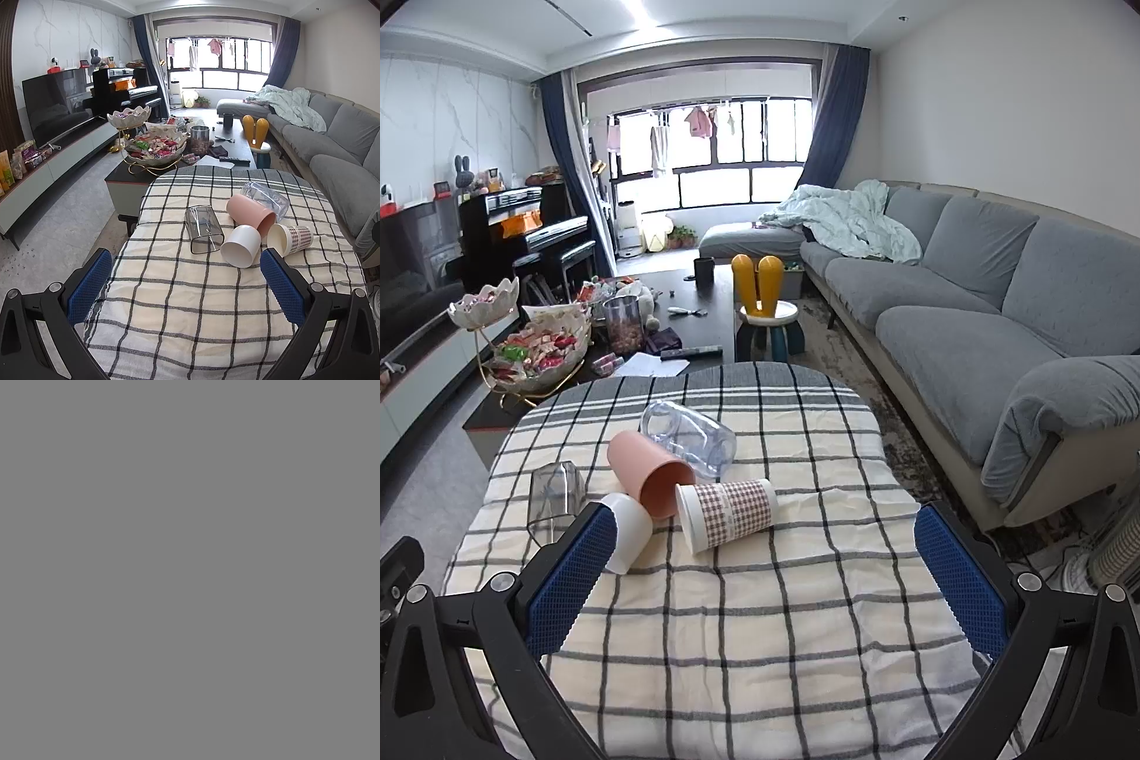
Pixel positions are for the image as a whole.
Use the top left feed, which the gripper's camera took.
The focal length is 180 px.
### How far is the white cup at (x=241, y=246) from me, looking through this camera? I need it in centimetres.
Somewhere near 29.2 cm.

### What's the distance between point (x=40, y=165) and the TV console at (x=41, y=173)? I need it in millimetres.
About 61 mm apart.

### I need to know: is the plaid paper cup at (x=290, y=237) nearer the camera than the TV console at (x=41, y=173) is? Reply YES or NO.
YES.

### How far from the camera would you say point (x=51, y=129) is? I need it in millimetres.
1350 mm or so.

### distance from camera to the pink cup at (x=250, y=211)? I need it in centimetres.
36.5 cm, roughly.

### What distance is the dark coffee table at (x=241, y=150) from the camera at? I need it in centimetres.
99.9 cm or so.

